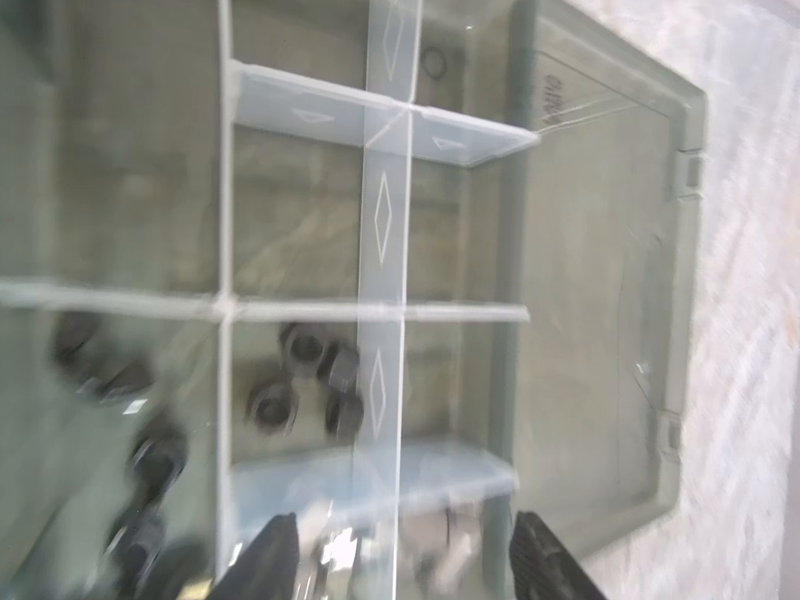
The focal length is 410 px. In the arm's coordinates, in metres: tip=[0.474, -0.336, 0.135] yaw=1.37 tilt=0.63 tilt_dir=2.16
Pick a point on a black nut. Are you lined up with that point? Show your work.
Black nut: pixel (273, 404)
Going straight down, the gripper lands at: (291, 403)
Error right in the image ≈ -0.008 m
Error up in the image ≈ 0.000 m
Image right, in the arm's axes = (cos(yaw), sin(yaw)) = (cos(1.37), sin(1.37)) = (0.199, 0.980)
Image up, in the arm's axes = (-sin(yaw), cos(yaw)) = (-0.980, 0.199)
Move = error right * image right + error up * image up = -0.008 * (0.199, 0.980) + 0.000 * (-0.980, 0.199) = (-0.002, -0.008) m
New position = tip + move = (0.474, -0.336) + (-0.002, -0.008) = (0.472, -0.344) m
Length of the move = sqrt((-0.002)^2 + (-0.008)^2) = 0.008 m
Lined up (within 0.02 m)? 0.008 < 0.02, so yes
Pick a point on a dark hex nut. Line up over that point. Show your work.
Dark hex nut: pixel (342, 361)
Going straight down, the gripper lands at: (291, 403)
Error right in the image ≈ 0.024 m
Error up in the image ≈ 0.018 m
Image right, in the arm's axes = (cos(yaw), sin(yaw)) = (cos(1.37), sin(1.37)) = (0.199, 0.980)
Image up, in the arm's axes = (-sin(yaw), cos(yaw)) = (-0.980, 0.199)
Move = error right * image right + error up * image up = 0.024 * (0.199, 0.980) + 0.018 * (-0.980, 0.199) = (-0.013, 0.027) m
New position = tip + move = (0.474, -0.336) + (-0.013, 0.027) = (0.461, -0.309) m
Length of the move = sqrt((-0.013)^2 + 0.027^2) = 0.030 m
Lined up before the move (within 0.02 m)? 0.030 >= 0.02, so no
